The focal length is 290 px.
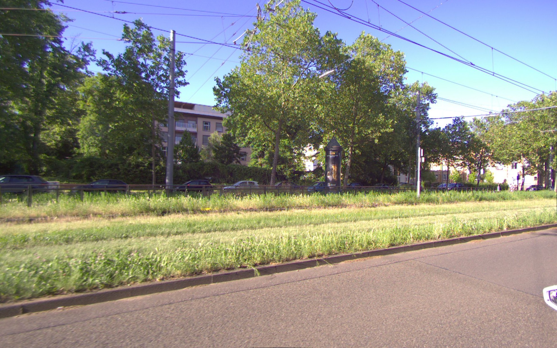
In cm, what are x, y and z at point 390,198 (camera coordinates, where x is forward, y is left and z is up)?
(1620, -620, -120)

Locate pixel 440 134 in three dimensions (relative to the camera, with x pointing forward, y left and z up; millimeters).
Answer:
(34327, -19201, 4823)

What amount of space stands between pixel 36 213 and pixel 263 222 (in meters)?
6.68

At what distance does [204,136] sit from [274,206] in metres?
67.1

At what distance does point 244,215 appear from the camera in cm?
985

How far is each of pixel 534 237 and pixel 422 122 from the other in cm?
3398

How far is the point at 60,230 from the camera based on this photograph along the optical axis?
20.8ft

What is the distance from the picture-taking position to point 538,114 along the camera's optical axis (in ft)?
102

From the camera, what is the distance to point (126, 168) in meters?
32.7

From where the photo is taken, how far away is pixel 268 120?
94.2 ft

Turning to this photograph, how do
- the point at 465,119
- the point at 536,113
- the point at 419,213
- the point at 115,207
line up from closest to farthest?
the point at 115,207 → the point at 419,213 → the point at 536,113 → the point at 465,119

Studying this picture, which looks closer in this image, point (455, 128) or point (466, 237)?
point (466, 237)

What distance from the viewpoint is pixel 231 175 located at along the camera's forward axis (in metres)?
40.7

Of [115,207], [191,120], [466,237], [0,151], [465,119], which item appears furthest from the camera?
[191,120]

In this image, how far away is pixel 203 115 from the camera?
246 feet

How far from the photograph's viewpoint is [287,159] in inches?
1912

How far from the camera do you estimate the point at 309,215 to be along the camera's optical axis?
9.39 meters

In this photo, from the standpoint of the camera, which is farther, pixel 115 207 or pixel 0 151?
pixel 0 151

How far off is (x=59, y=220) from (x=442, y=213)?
13045 mm

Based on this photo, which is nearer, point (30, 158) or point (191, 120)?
point (30, 158)

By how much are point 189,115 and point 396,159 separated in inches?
2029

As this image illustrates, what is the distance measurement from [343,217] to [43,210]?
9.18 meters

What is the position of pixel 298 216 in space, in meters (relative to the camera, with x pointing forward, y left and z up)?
(9.10, -0.55, -1.24)
